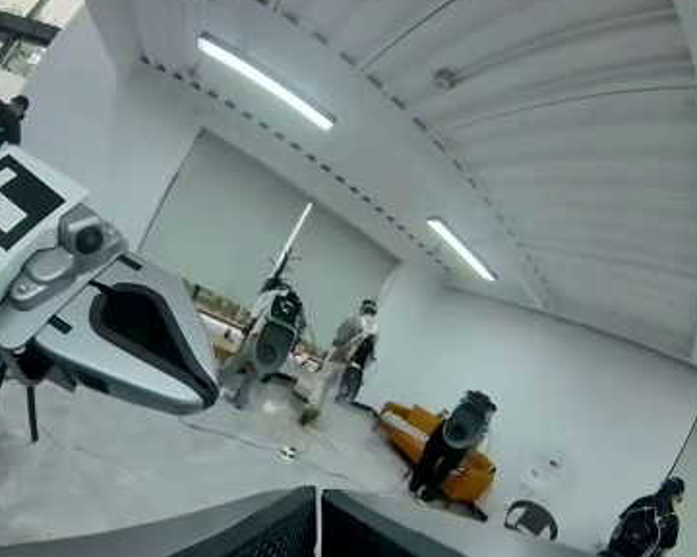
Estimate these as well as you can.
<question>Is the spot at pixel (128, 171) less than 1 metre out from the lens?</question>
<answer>No</answer>
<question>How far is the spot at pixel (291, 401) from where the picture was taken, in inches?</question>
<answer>That's 128.1 inches.</answer>
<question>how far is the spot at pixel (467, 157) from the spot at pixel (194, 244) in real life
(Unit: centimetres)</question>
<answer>~299.6 centimetres</answer>
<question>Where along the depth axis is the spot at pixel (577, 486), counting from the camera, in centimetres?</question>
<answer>The depth is 201.9 centimetres.</answer>
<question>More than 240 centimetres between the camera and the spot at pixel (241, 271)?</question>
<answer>Yes</answer>
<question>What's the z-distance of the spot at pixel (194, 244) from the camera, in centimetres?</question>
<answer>That's 330.0 centimetres.</answer>
